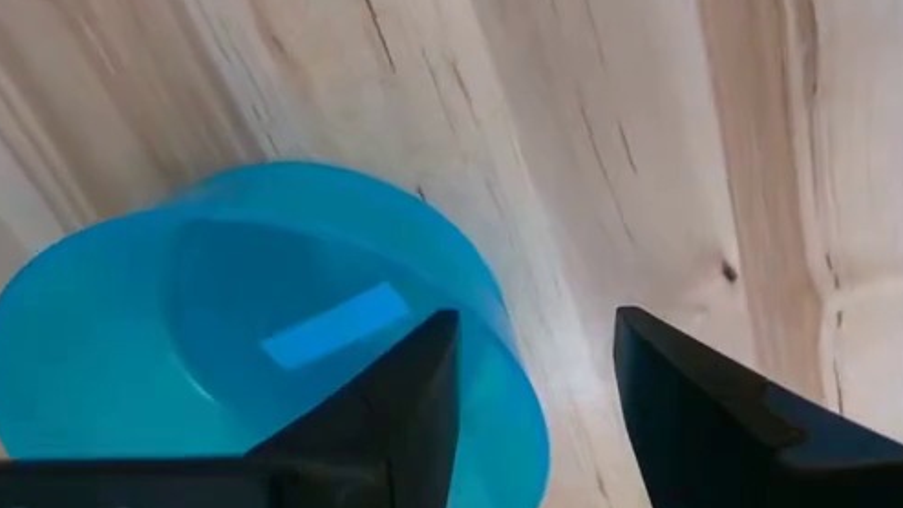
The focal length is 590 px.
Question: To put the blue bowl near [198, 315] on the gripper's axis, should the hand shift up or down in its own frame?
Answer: Down

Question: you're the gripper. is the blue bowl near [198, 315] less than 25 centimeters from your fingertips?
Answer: Yep

